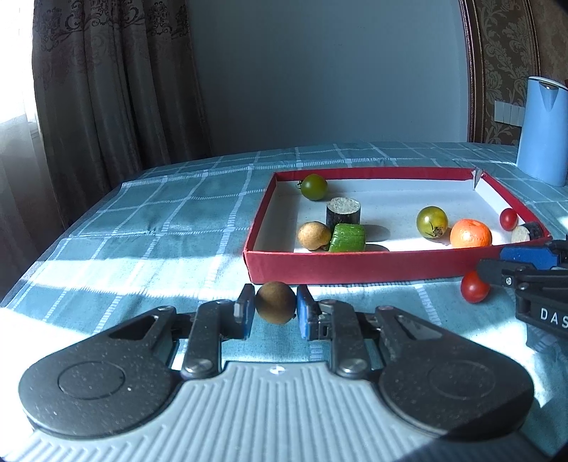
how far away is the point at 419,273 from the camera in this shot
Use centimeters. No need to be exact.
19 cm.

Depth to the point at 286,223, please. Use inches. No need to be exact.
12 in.

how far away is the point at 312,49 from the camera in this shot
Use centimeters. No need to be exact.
94 cm.

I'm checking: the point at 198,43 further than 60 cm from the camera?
Yes.

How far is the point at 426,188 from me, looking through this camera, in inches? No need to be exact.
13 in.

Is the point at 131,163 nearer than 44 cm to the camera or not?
No.

